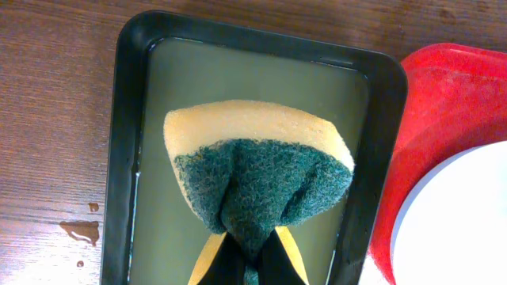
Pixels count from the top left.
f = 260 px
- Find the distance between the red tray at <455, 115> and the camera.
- 21.6cm, roughly.
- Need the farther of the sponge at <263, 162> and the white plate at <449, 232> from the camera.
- That would be the white plate.
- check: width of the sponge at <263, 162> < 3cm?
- no
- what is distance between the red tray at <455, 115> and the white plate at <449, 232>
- Roughly 10.6cm.
